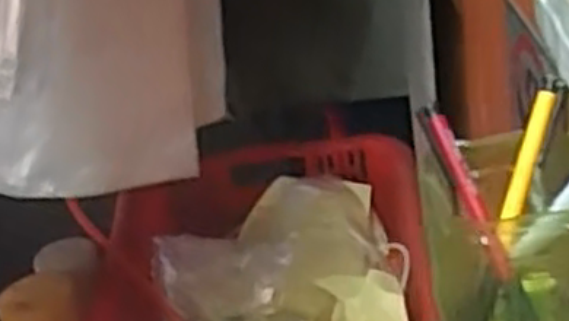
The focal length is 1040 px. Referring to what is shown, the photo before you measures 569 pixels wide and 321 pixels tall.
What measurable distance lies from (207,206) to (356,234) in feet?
0.766

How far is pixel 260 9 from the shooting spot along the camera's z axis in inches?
56.94

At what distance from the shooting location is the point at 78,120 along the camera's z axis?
27.20 inches

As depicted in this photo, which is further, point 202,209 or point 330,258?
point 202,209

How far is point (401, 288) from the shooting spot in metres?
1.062

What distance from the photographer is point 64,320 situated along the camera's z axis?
1.016m

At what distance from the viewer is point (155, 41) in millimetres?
727

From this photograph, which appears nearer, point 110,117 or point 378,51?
point 110,117

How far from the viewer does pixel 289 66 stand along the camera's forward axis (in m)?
1.503

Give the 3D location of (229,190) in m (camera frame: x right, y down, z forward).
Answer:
(-0.069, 0.038, 1.319)

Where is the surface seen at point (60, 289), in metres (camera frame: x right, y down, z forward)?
(-0.225, 0.130, 1.061)

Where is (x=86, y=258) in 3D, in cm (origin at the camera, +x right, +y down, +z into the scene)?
(-21.1, 10.6, 112.8)

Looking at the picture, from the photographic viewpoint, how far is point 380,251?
45.64 inches

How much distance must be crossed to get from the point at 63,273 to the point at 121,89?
1.413 feet

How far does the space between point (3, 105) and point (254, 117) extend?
35.79 inches

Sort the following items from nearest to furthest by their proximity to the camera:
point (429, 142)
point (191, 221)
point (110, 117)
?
point (429, 142) → point (110, 117) → point (191, 221)

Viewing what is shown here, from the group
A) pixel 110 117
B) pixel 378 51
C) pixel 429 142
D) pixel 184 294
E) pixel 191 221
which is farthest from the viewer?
pixel 378 51

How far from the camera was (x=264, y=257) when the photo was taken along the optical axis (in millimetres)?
1101

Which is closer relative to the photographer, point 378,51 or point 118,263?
point 118,263

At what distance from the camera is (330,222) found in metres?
1.168

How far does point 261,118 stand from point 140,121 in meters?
0.873

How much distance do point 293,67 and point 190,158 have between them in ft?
2.516

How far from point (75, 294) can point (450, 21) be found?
0.480 meters
